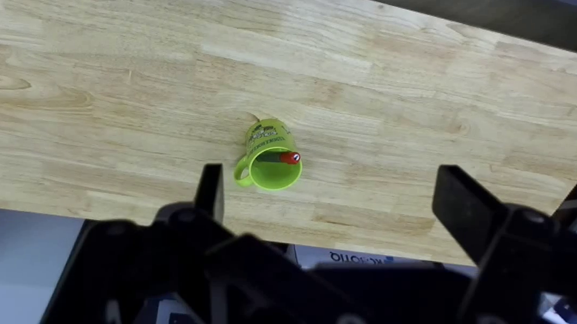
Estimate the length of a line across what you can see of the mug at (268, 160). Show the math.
Real span ~ 12.1 cm
Opposite edges: (265, 189), (274, 119)
Span in the image = sqrt((274 - 265)**2 + (189 - 119)**2) = 71 px
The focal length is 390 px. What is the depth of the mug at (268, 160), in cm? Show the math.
Depth = focal length * real span / span in the image = 390 * 12.1 / 71 = 66.5 cm
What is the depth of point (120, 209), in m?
0.769
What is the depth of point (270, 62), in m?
0.641
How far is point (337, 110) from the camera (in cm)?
69.4
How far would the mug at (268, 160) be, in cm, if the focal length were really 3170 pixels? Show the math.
Depth = focal length * real span / span in the image = 3170 * 12.1 / 71 = 540.2 cm
